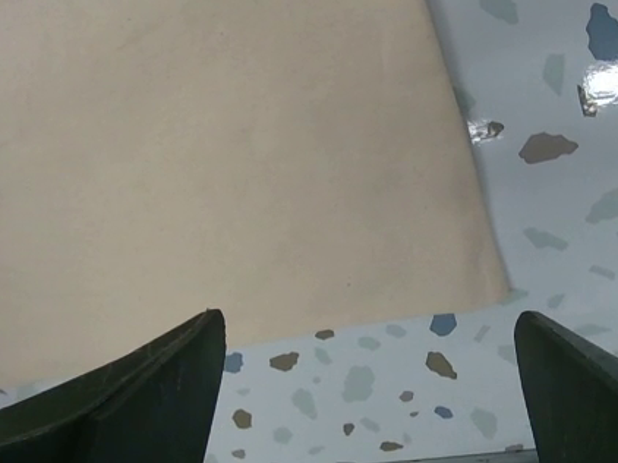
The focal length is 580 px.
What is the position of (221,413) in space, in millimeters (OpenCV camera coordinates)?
(-50, 107, 340)

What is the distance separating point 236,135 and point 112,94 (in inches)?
2.24

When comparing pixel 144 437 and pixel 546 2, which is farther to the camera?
pixel 546 2

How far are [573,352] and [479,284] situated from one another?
146 millimetres

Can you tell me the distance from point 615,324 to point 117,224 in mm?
236

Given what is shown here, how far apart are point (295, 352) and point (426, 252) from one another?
9.5cm

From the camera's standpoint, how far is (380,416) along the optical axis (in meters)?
0.304

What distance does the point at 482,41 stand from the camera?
203mm

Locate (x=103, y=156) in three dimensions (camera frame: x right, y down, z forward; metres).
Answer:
(-0.092, -0.034, 0.274)

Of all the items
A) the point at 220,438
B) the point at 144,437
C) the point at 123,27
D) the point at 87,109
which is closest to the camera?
the point at 144,437

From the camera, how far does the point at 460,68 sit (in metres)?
0.209

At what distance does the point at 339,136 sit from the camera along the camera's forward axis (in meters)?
0.235

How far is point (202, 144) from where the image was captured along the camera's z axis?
0.255 m

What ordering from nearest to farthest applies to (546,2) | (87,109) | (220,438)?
(546,2), (87,109), (220,438)

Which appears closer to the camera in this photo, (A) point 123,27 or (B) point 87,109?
(A) point 123,27

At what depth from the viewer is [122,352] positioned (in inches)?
13.20

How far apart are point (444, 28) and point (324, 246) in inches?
4.18

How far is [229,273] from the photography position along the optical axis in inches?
11.22

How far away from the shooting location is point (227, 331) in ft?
0.998

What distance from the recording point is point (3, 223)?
31.3 centimetres

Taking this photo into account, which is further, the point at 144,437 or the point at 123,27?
the point at 123,27

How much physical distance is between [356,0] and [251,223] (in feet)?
0.353

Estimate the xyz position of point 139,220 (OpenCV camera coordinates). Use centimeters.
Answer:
(-8.0, -0.5, 28.5)
